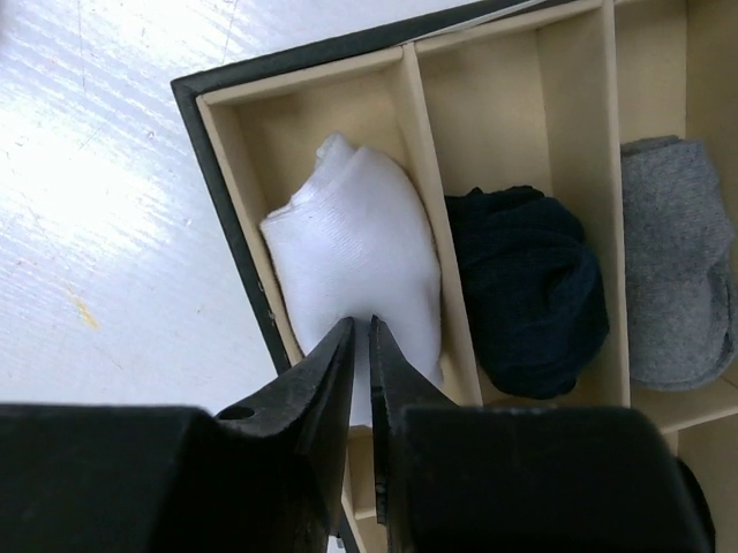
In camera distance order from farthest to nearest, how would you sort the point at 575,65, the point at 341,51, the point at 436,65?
the point at 436,65 > the point at 575,65 > the point at 341,51

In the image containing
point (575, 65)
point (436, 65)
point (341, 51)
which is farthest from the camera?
point (436, 65)

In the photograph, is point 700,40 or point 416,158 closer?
point 416,158

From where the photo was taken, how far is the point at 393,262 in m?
0.14

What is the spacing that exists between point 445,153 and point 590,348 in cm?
9.3

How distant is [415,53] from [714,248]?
12.3 cm

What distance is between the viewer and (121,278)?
183 mm

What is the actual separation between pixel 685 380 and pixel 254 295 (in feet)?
0.54

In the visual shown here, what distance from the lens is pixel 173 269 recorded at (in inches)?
7.24

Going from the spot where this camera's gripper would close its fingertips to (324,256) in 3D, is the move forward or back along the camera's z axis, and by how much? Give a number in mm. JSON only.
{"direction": "back", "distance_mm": 19}

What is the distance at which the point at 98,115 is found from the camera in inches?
6.33

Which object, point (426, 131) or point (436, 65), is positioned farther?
point (436, 65)

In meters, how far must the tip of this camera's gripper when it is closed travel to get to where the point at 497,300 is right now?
0.05

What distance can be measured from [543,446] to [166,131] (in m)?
0.17

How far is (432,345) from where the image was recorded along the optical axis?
0.15 metres

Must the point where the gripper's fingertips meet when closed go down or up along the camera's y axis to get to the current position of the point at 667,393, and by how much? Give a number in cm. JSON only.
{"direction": "down", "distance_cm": 3.3}

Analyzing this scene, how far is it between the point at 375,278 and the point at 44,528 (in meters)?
0.11

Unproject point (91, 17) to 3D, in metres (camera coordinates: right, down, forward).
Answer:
(-0.096, -0.086, 0.150)

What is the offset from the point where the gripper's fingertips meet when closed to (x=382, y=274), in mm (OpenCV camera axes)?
(6, -18, -14)

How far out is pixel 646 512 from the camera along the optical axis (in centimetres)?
2.9

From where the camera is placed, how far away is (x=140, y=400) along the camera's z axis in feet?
0.67

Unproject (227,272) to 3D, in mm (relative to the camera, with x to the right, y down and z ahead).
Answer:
(-62, -1, 187)

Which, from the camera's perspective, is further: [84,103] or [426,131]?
[84,103]

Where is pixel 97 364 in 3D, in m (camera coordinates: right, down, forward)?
(-0.122, 0.039, 0.195)

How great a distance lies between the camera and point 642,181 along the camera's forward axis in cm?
15.2

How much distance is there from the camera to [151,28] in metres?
0.15

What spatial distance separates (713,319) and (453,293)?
10.4 cm
